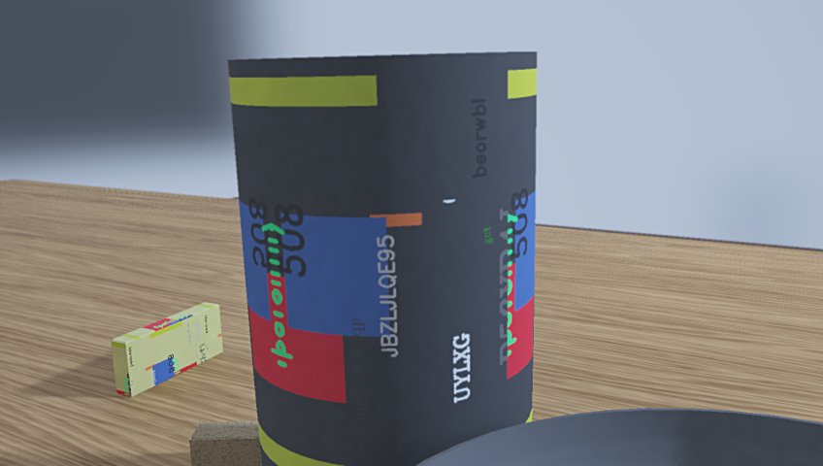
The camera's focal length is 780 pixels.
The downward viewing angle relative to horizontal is 13 degrees.
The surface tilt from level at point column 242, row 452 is 90 degrees.
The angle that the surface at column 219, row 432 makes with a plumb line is 89 degrees.
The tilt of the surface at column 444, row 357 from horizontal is 89 degrees.
